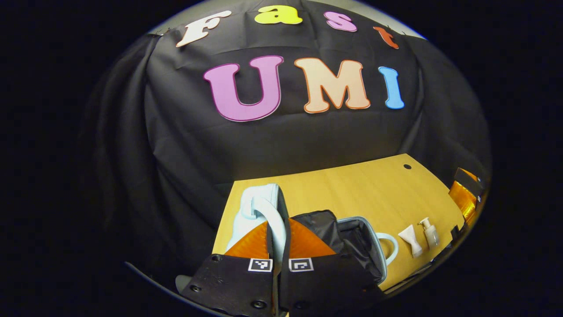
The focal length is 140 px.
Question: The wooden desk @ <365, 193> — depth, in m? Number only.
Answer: 0.50

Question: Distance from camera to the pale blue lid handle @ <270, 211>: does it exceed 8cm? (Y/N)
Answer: Y.

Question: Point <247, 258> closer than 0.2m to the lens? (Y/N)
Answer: Y.

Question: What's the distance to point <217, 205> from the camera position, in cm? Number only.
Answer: 82

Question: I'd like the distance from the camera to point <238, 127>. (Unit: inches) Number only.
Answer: 22

